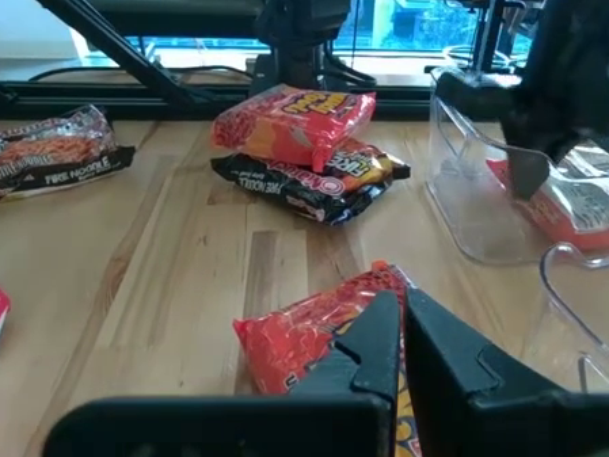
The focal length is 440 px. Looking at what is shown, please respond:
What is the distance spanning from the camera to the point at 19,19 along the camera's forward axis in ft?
9.720

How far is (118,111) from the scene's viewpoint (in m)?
0.544

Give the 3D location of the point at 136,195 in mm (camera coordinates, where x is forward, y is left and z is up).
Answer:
(418, 149, 29)

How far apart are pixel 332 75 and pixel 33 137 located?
32.8cm

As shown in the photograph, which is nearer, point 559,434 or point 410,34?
point 559,434

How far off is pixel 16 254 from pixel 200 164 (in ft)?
0.572

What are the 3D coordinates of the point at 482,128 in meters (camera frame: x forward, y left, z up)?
(0.305, -0.129, 0.073)

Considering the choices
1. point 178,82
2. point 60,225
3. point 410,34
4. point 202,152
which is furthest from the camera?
point 410,34

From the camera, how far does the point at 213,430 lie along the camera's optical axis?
3.7cm

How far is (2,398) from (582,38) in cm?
40.9

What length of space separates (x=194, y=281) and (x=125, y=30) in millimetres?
642

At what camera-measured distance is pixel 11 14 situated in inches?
115.68

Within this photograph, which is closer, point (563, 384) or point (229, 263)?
point (563, 384)

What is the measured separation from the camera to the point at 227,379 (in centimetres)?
26.3

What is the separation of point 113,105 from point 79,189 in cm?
15.9

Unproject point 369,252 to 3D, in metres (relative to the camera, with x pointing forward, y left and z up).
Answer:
(0.350, -0.053, -0.019)

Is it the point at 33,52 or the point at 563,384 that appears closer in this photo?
the point at 563,384

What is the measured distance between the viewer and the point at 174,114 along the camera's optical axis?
0.545m

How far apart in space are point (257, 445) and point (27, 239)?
0.392m

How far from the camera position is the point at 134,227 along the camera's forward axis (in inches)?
15.00

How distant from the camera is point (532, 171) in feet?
1.087

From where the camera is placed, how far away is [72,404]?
255mm

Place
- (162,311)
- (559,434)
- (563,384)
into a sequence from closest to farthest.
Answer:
(559,434)
(563,384)
(162,311)
